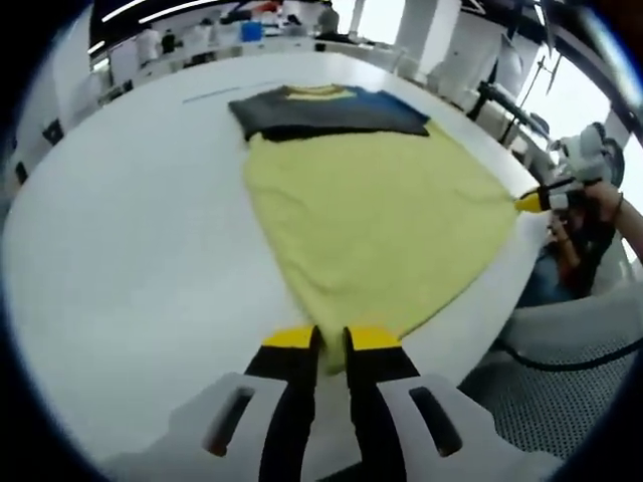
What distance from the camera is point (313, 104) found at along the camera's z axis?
0.971 feet

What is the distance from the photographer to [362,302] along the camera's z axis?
0.135m

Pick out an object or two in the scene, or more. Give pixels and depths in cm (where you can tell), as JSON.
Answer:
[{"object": "mesh chair", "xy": [564, 403]}, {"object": "white table", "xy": [142, 232]}, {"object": "yellow garment", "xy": [372, 211], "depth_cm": 18.2}]

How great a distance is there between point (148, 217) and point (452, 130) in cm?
53.3

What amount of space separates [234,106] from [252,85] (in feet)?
0.468

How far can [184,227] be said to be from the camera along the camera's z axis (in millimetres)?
148

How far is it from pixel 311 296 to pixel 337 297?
0.016 m

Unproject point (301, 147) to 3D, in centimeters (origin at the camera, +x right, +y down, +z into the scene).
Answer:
(-3.1, -9.9, 22.3)

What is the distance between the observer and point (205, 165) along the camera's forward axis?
19.2 cm

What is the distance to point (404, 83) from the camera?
565 millimetres

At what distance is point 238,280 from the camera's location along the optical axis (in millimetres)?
132

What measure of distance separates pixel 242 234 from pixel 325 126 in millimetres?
180

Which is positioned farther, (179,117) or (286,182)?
(179,117)

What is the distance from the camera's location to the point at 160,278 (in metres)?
0.120

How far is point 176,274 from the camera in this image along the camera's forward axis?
125 millimetres

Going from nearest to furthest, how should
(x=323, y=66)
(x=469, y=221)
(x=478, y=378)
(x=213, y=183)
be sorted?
(x=478, y=378)
(x=213, y=183)
(x=469, y=221)
(x=323, y=66)

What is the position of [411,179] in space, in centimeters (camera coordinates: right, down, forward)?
(9.0, -6.3, 22.0)

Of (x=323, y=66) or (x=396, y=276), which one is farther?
(x=323, y=66)
